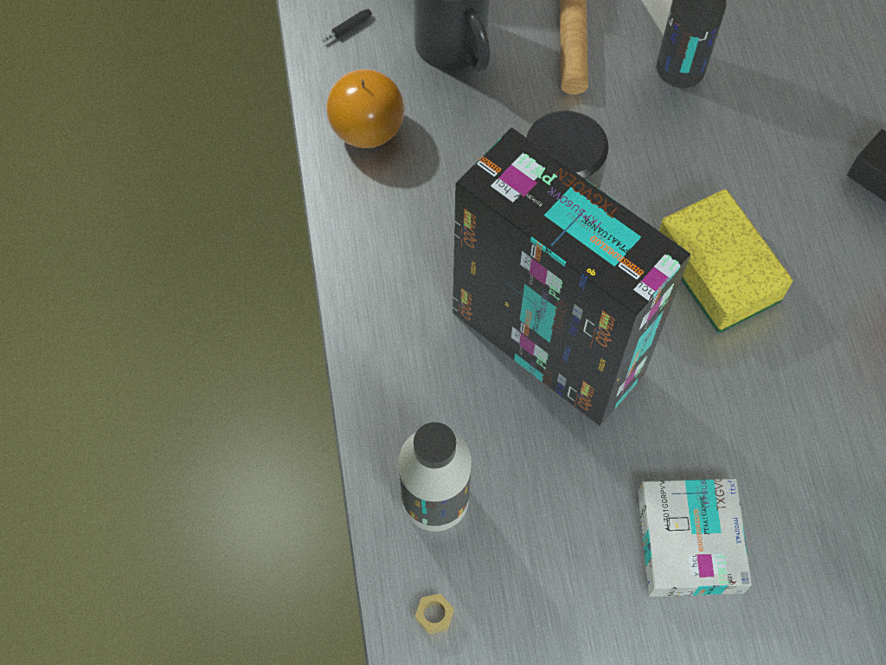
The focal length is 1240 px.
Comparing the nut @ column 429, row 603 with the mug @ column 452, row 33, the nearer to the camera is the nut.
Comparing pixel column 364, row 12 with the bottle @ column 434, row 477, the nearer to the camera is the bottle @ column 434, row 477.
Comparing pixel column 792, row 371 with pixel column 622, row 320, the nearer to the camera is pixel column 622, row 320.
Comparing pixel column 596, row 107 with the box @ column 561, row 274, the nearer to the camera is the box @ column 561, row 274.
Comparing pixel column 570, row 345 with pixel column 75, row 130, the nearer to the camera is pixel column 570, row 345.
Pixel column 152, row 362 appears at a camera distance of 2.037 metres.
